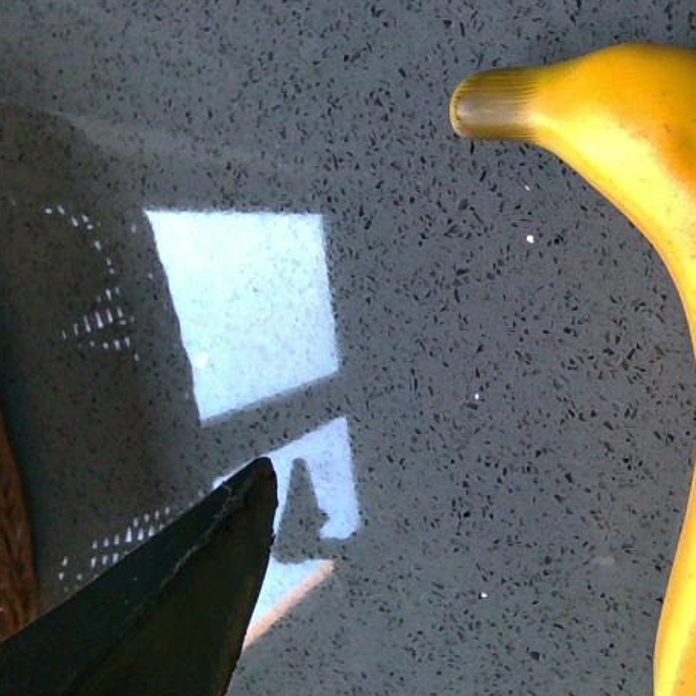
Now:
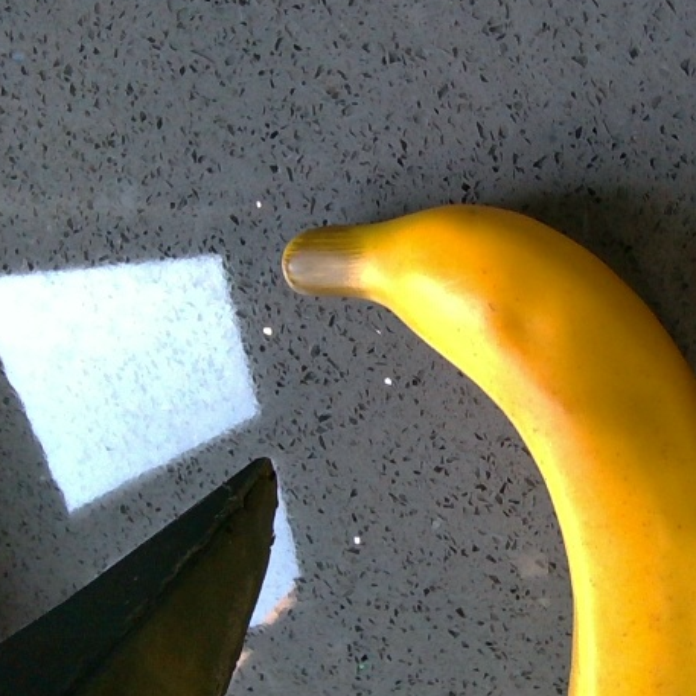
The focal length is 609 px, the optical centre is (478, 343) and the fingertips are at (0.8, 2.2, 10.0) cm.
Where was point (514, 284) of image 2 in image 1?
[692, 105]
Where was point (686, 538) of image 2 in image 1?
out of view
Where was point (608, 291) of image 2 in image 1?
out of view
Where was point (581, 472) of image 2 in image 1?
out of view
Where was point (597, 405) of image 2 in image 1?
out of view
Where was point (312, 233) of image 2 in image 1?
[486, 73]
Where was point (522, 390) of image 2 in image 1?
[686, 214]
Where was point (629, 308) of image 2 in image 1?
out of view
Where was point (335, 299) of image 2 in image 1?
[493, 147]
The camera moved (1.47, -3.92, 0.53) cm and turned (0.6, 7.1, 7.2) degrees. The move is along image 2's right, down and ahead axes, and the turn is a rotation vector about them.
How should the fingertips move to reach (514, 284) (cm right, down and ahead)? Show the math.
In image 1: (692, 105)
Lens distortion: small
Without the rotation = (692, 105) rotated by (-0.6, -7.1, -7.2) degrees = (580, 100)
Shift in y = 100 - 284 = -184 px
Pixels from centre = 100 - 343 = -243 px
Depth = (focal length · move down - pixels from centre · move ahead) / shift = (609 · (-3.92) - (-243) · 0.53) / (-184) = (-2387.28 - (-128.79)) / (-184) = -2258.49 / (-184) = 12.3 cm
Right of the camera = (x - centre x) · depth / focal length = (514 - 478) · 12.3 / 609 = 0.7 cm
Down from the camera = (y - centre y) · depth / focal length = (284 - 343) · 12.3 / 609 = -1.2 cm
From the fingertips = (right, down, depth) - fingertips = (0.7, -1.2, 12.3) - (0.8, 2.2, 10.0) = (-0.1, -3.4, 2.3) cm
Between the fingers? no
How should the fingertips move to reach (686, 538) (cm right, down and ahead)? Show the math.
In image 1: out of view, so can't triangulate
Depth by eye ≈ 12.0 cm
Right of the camera = (x - centre x) · depth / focal length = (686 - 478) · 12.0 / 609 = 4.1 cm
Down from the camera = (y - centre y) · depth / focal length = (538 - 343) · 12.0 / 609 = 3.8 cm
From the fingertips = (right, down, depth) - fingertips = (4.1, 3.8, 12.0) - (0.8, 2.2, 10.0) = (3.3, 1.6, 2.0) cm
Between the fingers? no
